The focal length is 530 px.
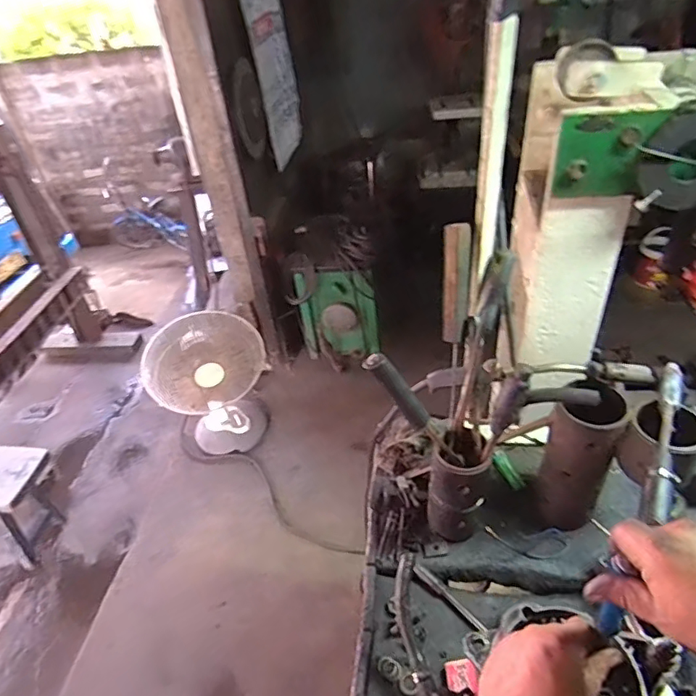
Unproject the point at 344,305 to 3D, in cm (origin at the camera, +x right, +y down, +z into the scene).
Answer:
(-1.4, -18.1, 225.0)

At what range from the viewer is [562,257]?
0.884 metres

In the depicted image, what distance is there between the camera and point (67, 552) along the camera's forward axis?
6.831ft

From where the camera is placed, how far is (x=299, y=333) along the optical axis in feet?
8.050

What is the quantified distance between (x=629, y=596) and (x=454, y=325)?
0.361 meters

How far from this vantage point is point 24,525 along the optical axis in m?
2.070

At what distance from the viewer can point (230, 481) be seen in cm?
205.1

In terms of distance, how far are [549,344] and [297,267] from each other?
1340 millimetres

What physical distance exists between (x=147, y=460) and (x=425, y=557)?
6.466ft

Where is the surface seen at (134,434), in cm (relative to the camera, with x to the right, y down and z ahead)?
(-105.2, 42.7, 259.8)

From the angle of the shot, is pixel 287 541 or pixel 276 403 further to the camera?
pixel 276 403

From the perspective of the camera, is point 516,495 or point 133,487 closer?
point 516,495

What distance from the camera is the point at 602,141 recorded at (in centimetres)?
73.8

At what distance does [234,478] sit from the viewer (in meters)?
2.057

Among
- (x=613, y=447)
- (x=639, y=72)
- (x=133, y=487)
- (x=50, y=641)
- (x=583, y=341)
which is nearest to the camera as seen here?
(x=613, y=447)

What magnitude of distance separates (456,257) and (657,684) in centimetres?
47.7

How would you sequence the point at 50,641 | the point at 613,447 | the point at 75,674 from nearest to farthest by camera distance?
the point at 613,447
the point at 75,674
the point at 50,641

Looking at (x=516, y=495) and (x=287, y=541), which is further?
(x=287, y=541)

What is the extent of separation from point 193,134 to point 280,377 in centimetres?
110.9

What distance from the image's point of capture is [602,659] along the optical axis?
48.8 centimetres

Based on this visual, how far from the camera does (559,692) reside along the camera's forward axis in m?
0.453

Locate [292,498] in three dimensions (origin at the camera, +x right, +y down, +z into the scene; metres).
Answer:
(-0.206, 0.557, 1.954)

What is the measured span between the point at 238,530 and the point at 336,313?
95.8 centimetres
